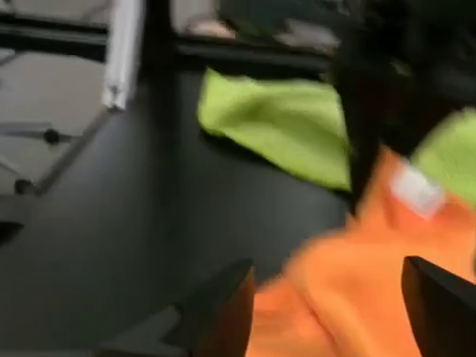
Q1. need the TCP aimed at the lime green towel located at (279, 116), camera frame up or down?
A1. Camera frame says up.

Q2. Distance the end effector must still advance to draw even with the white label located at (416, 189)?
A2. Close to 6.1 centimetres.

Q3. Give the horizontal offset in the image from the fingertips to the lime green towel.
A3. Something like 2.2 centimetres left.

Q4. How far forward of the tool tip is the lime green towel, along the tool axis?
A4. The lime green towel is 23.4 centimetres ahead.

